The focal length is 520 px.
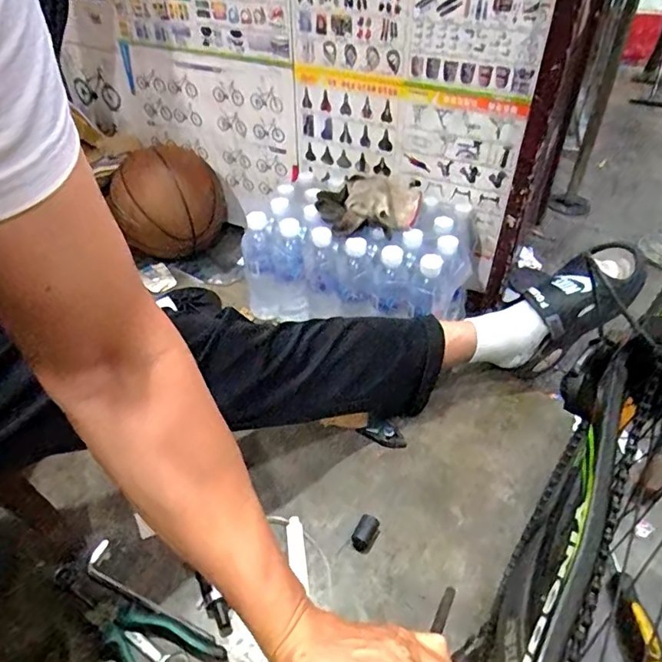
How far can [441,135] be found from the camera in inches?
34.44

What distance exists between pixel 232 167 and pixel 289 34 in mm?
320

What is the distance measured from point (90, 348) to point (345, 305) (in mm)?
593

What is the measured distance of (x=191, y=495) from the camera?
0.353 metres

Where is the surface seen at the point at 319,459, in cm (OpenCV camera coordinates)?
(-1.8, 19.1, 77.1)

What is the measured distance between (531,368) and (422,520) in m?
0.333

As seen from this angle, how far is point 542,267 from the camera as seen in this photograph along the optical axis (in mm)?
1117

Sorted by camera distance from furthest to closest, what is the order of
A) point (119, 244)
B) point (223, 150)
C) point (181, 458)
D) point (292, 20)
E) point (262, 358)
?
point (223, 150), point (292, 20), point (262, 358), point (181, 458), point (119, 244)

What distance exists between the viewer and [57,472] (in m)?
0.754

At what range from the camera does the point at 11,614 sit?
0.620m

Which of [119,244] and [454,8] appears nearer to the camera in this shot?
[119,244]

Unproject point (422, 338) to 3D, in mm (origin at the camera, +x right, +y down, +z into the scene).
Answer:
(140, 11, 797)

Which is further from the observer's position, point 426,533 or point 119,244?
point 426,533

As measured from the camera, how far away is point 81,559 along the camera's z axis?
66.1 centimetres

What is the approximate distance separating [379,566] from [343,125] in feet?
2.395

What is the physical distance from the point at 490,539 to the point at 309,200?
0.625 metres

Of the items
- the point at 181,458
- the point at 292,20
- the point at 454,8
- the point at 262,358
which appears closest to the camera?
the point at 181,458

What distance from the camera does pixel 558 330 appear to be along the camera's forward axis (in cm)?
81.4

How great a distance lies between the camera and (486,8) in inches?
28.49

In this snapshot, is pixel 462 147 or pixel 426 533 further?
pixel 462 147

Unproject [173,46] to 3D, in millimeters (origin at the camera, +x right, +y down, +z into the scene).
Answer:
(-305, -552, 1006)

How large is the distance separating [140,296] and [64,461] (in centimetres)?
55.0

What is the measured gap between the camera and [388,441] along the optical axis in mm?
798
